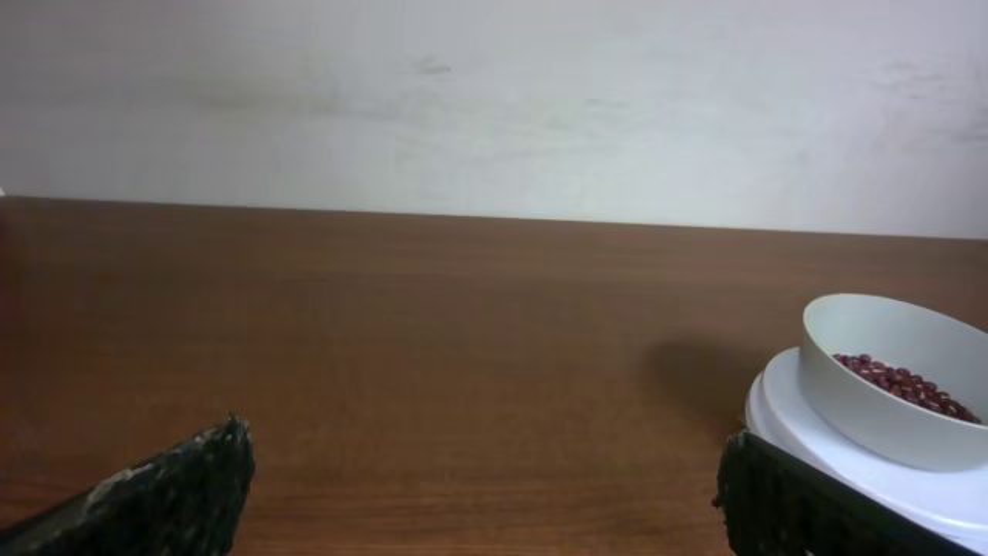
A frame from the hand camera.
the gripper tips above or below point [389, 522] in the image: above
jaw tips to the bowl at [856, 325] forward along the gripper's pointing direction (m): 0.211
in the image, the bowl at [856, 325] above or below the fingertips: above
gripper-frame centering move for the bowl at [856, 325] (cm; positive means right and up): +23.9, -9.9
